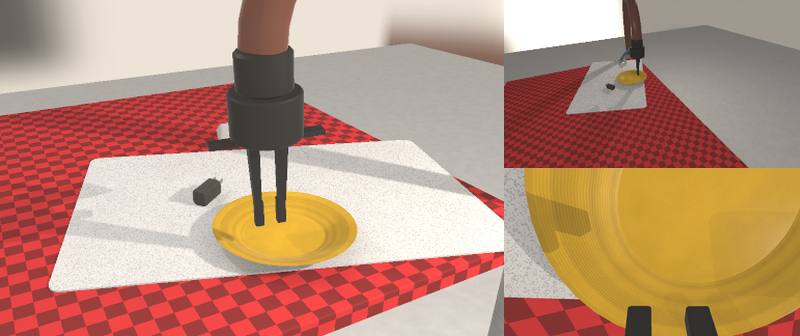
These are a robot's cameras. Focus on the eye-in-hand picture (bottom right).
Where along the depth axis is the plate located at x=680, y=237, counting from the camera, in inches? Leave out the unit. 5.3
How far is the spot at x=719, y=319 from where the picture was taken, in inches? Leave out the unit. 6.2
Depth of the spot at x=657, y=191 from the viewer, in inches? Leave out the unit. 4.8
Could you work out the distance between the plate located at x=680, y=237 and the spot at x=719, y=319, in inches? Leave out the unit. 2.7
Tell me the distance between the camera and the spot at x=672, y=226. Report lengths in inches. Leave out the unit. 5.2
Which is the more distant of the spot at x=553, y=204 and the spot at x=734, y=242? spot at x=734, y=242
